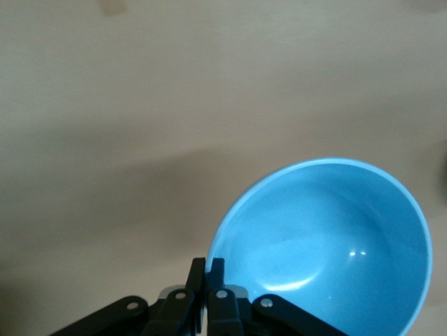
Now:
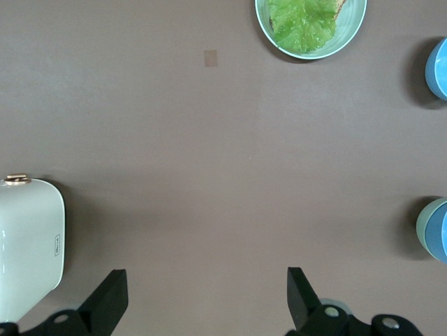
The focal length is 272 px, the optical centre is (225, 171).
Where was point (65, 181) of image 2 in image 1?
out of view
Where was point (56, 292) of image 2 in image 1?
out of view
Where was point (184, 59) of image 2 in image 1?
[59, 12]
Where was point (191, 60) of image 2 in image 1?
[73, 11]
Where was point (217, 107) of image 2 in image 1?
[151, 86]
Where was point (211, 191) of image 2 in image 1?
[182, 215]
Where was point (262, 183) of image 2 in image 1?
[253, 183]
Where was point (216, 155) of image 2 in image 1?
[173, 162]
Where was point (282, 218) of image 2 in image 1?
hidden
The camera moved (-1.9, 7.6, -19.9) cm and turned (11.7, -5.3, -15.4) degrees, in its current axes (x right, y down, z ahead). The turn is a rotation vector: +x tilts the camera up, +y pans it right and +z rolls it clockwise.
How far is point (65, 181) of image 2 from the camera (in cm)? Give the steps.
In image 1: out of view, so can't triangulate
Depth by eye ≈ 53.0 cm
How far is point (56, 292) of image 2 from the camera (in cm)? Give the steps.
In image 1: out of view, so can't triangulate
Depth by eye ≈ 56.4 cm
